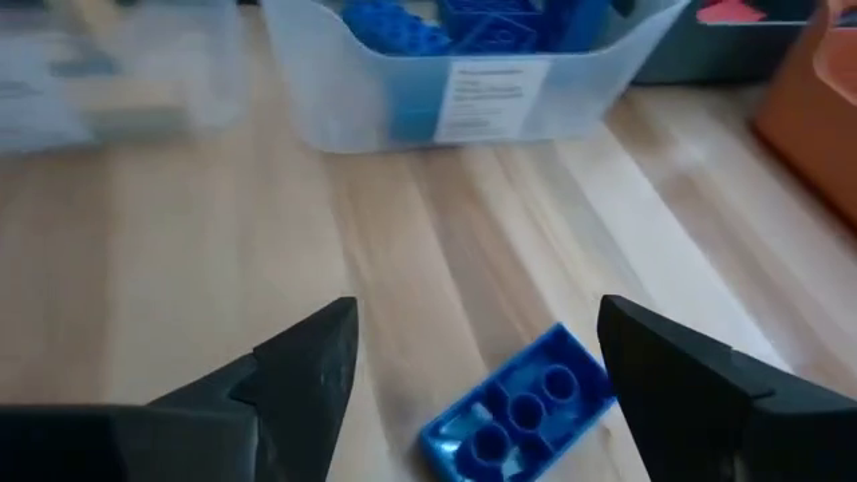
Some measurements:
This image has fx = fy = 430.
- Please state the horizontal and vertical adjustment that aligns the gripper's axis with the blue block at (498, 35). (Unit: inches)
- right: 1.1 in, up: 3.2 in
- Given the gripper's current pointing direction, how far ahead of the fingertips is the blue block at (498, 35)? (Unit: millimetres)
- about 205 mm
